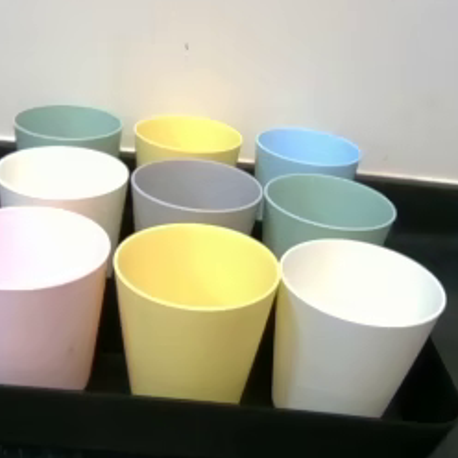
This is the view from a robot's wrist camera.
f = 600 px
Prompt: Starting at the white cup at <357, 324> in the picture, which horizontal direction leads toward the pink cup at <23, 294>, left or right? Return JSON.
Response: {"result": "left"}

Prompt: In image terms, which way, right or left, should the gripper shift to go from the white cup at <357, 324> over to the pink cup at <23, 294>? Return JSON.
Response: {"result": "left"}

